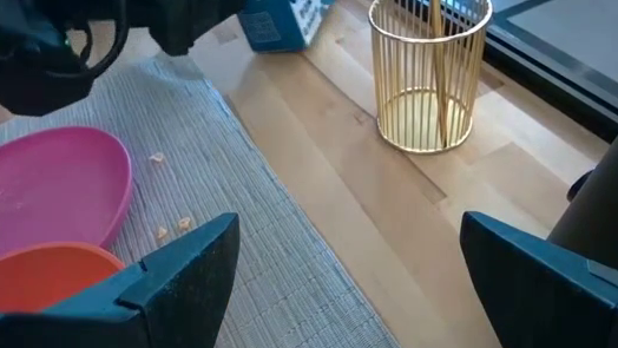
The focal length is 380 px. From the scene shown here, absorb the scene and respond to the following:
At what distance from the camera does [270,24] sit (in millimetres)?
396

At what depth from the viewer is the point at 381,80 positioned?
28.6 centimetres

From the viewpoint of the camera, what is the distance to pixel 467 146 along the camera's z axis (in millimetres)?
301

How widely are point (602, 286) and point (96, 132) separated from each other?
0.38 m

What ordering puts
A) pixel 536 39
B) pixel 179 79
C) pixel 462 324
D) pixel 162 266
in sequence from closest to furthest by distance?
pixel 162 266 → pixel 462 324 → pixel 179 79 → pixel 536 39

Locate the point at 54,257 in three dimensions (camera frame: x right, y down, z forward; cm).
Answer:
(-14.0, 4.6, 22.0)

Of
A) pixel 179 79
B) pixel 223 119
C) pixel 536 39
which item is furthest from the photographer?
pixel 536 39

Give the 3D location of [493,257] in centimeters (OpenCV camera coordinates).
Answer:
(4.5, 2.0, 9.3)

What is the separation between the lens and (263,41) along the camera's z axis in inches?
16.35

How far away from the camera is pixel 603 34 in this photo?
5.054 feet

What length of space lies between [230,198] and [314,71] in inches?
6.55

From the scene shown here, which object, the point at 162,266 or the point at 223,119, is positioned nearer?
the point at 162,266

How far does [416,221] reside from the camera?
0.878 feet

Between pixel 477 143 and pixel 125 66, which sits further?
pixel 125 66

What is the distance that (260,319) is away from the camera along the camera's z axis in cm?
24.4

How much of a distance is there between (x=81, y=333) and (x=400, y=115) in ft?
0.94

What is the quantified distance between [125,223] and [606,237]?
310mm

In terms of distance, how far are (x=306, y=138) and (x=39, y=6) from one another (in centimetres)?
21.1

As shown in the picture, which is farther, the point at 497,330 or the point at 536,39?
the point at 536,39

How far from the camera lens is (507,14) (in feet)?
5.69

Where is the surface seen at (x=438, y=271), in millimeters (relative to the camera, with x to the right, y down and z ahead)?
(81, 61, 242)

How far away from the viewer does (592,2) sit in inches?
66.56
